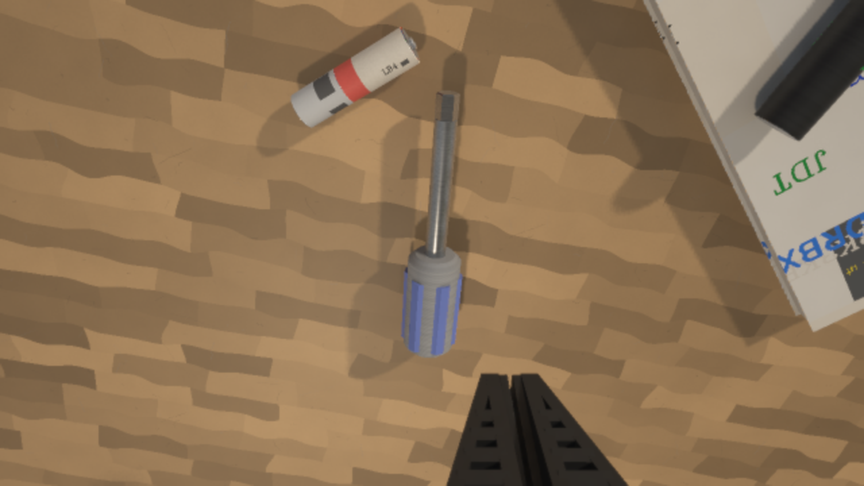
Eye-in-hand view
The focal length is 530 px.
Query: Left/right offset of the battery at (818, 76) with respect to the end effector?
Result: The arm's lateral step to align the jaws with the battery at (818, 76) is 4.5 inches to the right.
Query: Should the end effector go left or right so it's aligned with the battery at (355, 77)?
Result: For alignment with the battery at (355, 77), the direction of travel is left.
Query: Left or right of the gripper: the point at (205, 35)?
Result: For alignment with the point at (205, 35), the direction of travel is left.
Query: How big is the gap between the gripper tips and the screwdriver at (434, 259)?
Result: Distance from the claw tips to the screwdriver at (434, 259) is estimated at 4.3 inches.
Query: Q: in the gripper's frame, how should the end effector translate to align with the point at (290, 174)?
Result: Lining the jaws up with the point at (290, 174) requires a translation of 3.1 inches to the left and 0.2 inches up.
